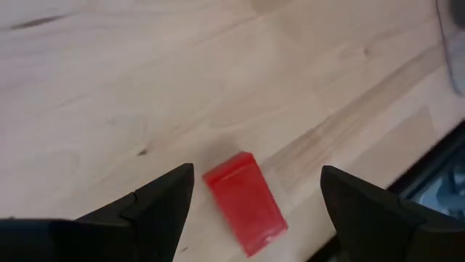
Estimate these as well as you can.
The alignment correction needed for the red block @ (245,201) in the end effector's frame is 0.1 in to the left and 1.5 in down.
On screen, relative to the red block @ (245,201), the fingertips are higher.
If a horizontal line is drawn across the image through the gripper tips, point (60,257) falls below it.
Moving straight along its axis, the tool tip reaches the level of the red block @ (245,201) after 1.2 in.
